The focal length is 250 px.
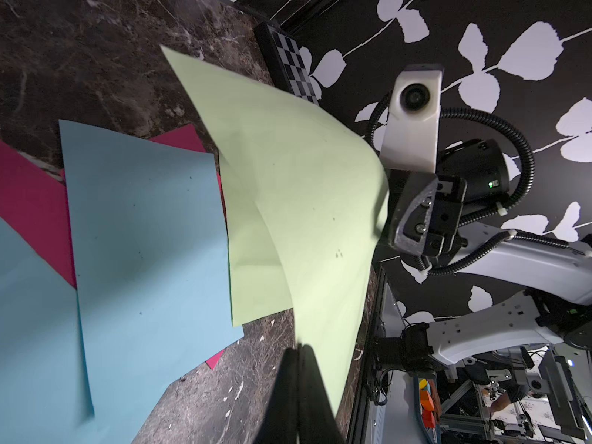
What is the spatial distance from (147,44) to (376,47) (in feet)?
1.877

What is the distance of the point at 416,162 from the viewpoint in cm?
20.6

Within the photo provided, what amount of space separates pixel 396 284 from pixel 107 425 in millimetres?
857

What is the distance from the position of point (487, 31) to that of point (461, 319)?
0.588 meters

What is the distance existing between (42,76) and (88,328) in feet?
0.608

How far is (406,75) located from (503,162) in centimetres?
13.4

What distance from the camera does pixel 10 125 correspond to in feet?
0.552

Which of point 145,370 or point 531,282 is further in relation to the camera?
point 531,282

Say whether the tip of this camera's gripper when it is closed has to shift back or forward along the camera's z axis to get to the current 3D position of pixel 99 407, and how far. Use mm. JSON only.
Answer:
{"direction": "forward", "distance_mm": 78}

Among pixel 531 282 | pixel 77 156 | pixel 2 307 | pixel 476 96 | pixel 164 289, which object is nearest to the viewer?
pixel 2 307

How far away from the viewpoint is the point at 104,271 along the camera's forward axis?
0.637 feet

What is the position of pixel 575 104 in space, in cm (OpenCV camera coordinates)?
(61.2, -24.1, 54.5)

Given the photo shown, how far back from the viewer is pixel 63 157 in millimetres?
186

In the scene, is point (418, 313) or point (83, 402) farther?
point (418, 313)

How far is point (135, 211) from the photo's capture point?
0.224 m

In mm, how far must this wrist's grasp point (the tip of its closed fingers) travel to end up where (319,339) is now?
14

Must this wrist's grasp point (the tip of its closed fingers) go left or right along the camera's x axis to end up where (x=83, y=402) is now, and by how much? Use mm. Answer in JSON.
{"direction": "left", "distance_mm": 142}

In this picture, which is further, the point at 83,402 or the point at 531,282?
the point at 531,282

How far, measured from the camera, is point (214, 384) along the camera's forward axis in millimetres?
251

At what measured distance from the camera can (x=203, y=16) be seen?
37.1cm

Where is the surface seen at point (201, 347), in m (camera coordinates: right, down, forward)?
(-0.093, 0.115, 0.246)

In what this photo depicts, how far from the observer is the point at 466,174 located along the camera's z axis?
244mm

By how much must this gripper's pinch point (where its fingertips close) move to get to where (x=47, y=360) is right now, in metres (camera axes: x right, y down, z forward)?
(-0.157, 0.035, 0.062)

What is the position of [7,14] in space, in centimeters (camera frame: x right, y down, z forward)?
(-21.6, -14.6, 18.0)

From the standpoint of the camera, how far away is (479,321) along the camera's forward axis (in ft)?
1.422

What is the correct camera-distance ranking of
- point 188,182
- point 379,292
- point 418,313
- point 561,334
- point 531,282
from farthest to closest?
point 418,313
point 379,292
point 561,334
point 531,282
point 188,182

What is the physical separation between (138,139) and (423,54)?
26.51 inches
